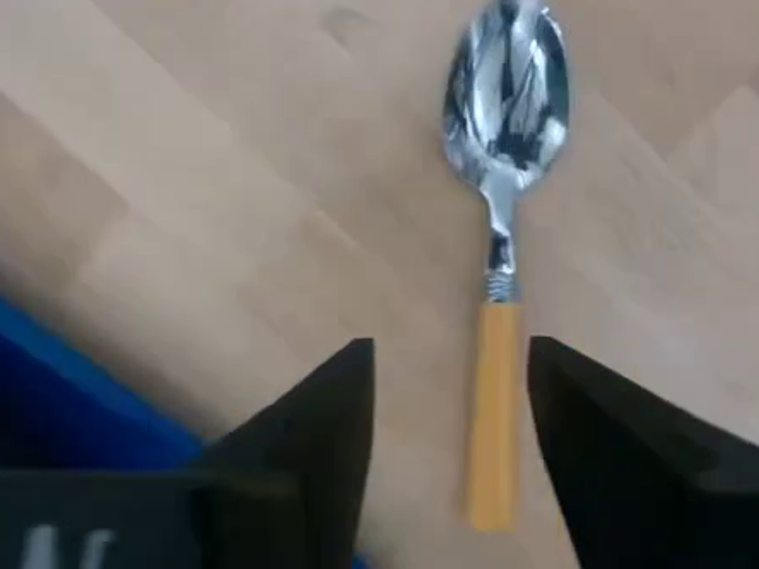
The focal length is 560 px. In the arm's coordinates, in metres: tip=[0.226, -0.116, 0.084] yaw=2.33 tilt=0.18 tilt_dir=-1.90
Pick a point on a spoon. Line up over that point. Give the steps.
Spoon: pixel (505, 211)
Going straight down, the gripper lands at: (447, 268)
Gap right in the image ≈ 0.019 m
Gap up in the image ≈ 0.020 m
Image right, in the arm's axes = (cos(yaw), sin(yaw)) = (cos(2.33), sin(2.33)) = (-0.688, 0.725)
Image up, in the arm's axes = (-sin(yaw), cos(yaw)) = (-0.725, -0.688)
Move = gap right × image right + gap up × image up = 0.019 × (-0.688, 0.725) + 0.020 × (-0.725, -0.688) = (-0.028, 0.000) m
Goal = tip + move = (0.226, -0.116) + (-0.028, 0.000) = (0.198, -0.116) m
Distance to move = √((-0.028)² + 0.000²) = 0.028 m
Lined up already (within 0.02 m)? 0.028 ≥ 0.02, so no
